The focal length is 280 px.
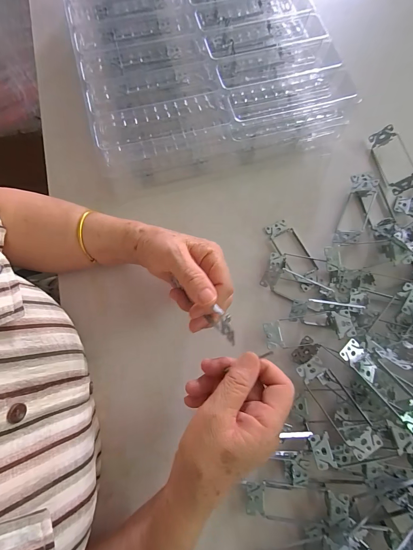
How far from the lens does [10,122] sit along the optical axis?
69.4 centimetres

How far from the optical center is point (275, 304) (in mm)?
369

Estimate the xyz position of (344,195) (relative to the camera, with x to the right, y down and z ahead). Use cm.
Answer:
(20.7, -11.8, 41.4)

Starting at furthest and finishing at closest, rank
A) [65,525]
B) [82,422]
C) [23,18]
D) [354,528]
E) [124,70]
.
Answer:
[23,18], [124,70], [354,528], [82,422], [65,525]

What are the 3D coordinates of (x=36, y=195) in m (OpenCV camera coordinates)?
(-0.213, -0.100, 0.348)

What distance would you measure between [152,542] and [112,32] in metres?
0.597

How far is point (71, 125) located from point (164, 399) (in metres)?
0.438

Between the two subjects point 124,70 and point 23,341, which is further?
point 124,70

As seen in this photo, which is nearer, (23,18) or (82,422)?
(82,422)

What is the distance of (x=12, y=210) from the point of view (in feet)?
1.087

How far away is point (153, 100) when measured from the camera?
1.245ft

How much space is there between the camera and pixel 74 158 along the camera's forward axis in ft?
1.387

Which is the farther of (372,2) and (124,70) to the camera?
(372,2)

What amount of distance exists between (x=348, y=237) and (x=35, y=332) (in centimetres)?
37.8

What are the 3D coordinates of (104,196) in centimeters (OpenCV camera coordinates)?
(-14.9, -11.5, 40.5)

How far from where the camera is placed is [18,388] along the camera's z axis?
0.197m

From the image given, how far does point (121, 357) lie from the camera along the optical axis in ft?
1.168

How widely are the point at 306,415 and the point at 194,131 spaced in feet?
1.250

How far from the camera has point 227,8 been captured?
0.412 meters

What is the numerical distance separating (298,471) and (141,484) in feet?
0.582

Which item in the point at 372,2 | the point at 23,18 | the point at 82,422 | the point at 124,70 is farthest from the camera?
the point at 23,18

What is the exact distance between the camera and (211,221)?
0.402 meters

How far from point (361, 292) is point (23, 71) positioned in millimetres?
808
